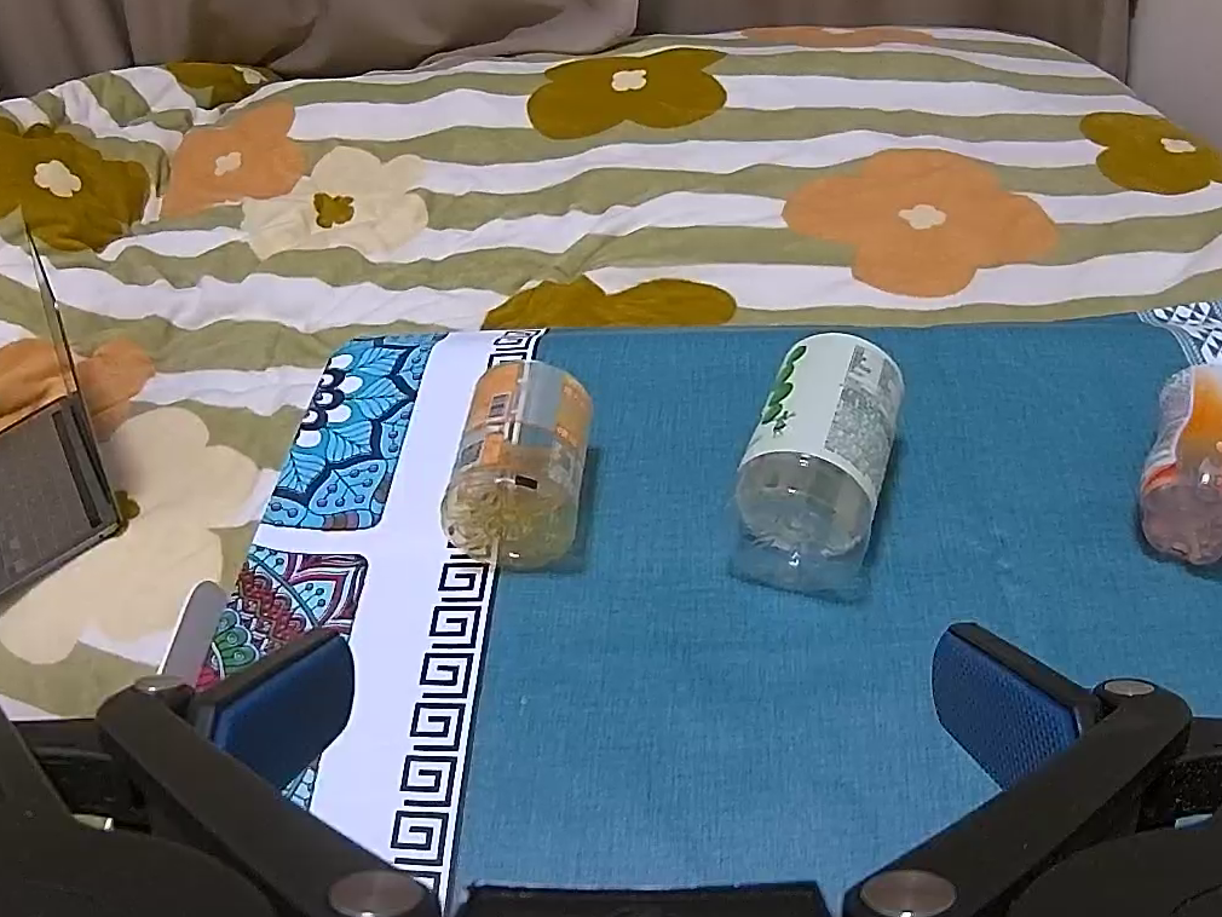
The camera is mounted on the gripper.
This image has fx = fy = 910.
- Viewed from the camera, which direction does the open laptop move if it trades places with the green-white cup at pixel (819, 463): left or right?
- right
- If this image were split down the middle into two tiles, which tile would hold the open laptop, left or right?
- left
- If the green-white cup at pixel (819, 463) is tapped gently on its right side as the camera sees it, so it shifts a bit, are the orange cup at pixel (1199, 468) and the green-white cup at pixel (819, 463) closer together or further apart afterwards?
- further apart
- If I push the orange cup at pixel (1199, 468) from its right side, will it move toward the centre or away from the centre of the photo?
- toward the centre
